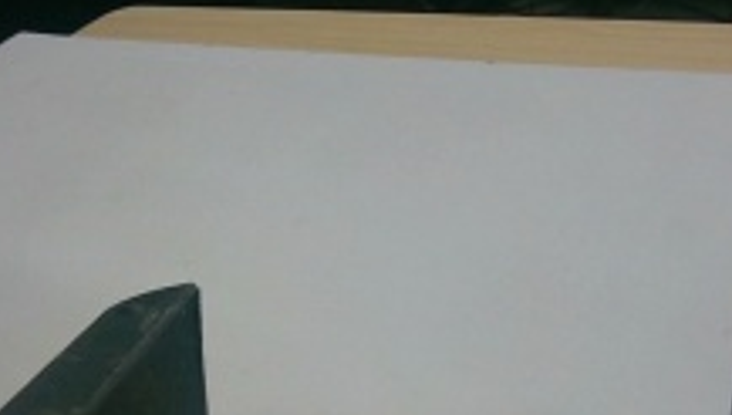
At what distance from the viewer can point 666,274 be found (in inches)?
9.25

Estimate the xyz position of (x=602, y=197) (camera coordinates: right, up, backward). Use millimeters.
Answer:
(90, 4, -275)

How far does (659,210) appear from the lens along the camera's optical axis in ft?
0.86

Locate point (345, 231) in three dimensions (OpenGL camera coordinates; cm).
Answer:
(-0.8, -1.0, -29.5)

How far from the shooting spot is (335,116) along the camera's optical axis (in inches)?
14.76

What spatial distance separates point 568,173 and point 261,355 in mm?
139

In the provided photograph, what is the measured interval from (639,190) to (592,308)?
6.5cm

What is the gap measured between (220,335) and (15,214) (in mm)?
166

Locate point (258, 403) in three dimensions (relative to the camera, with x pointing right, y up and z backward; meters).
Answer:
(-0.034, -0.063, -0.231)

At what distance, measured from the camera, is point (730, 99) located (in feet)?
1.01

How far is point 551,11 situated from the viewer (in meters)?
1.82

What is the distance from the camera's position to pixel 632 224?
25.9cm

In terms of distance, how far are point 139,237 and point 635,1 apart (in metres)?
1.54

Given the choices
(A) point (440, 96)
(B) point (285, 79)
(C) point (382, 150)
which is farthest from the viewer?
(B) point (285, 79)

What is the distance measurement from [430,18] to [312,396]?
32.8 cm

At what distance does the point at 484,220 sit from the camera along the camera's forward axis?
0.28m

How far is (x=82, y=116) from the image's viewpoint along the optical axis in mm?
443

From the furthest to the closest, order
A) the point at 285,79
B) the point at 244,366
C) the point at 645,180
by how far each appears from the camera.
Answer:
1. the point at 285,79
2. the point at 645,180
3. the point at 244,366

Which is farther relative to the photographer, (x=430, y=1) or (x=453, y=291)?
(x=430, y=1)

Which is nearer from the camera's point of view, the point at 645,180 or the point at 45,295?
the point at 645,180

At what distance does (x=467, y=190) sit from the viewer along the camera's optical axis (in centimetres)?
29.9

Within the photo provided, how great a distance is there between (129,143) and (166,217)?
3.36 inches

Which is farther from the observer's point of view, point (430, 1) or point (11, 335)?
point (430, 1)
